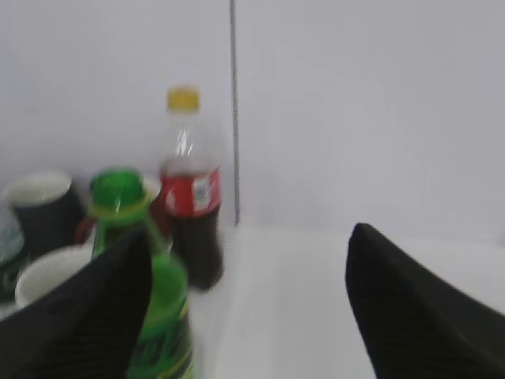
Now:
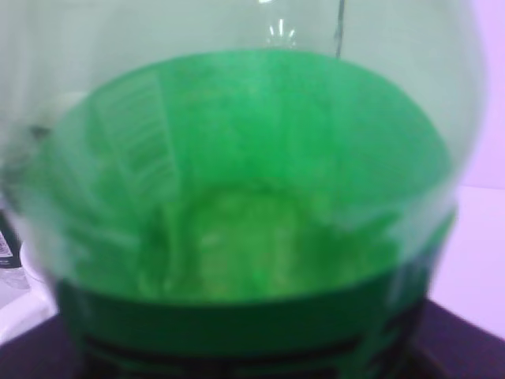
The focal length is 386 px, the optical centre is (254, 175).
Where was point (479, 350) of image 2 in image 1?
on the gripper
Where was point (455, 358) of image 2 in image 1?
on the gripper
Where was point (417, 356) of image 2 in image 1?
on the gripper
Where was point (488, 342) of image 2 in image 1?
on the gripper
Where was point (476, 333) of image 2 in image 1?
on the gripper
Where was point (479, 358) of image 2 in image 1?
on the gripper
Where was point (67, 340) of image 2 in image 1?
on the gripper
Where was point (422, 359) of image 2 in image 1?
on the gripper
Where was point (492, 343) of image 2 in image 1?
on the gripper
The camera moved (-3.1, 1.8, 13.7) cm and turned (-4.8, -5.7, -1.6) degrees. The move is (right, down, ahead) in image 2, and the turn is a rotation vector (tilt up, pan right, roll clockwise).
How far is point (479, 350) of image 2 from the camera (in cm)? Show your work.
In image 1: it moves with the camera, so can't triangulate
Depth ≈ 6.0 cm
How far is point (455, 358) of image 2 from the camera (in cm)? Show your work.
In image 1: it moves with the camera, so can't triangulate
Depth ≈ 5.8 cm
